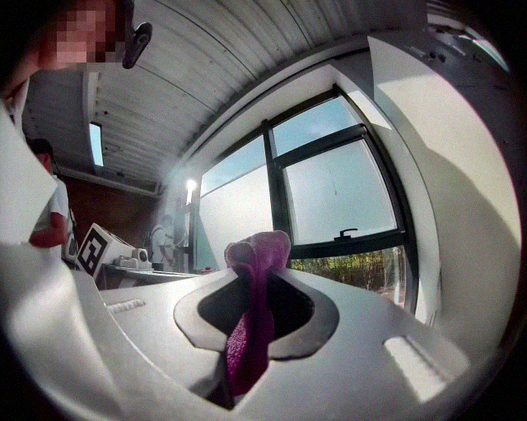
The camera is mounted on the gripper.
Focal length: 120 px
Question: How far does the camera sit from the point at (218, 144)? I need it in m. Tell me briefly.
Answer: Depth: 1.97m.

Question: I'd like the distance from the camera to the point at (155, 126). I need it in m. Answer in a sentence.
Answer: I'd estimate 1.61m.

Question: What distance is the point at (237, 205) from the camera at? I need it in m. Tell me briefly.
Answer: Close to 1.64m.

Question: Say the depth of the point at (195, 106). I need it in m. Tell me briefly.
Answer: Approximately 1.51m.

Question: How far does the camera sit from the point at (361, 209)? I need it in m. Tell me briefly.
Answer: Roughly 0.83m from the viewpoint.

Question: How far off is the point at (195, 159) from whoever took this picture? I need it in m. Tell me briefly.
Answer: Looks like 2.24m.

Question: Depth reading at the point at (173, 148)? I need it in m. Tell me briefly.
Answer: Around 2.19m.

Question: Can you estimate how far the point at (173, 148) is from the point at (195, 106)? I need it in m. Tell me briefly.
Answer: About 1.12m apart.

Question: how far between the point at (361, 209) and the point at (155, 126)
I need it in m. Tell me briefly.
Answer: About 3.18m.

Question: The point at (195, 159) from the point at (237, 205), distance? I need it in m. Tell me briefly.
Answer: About 1.51m, straight-line.

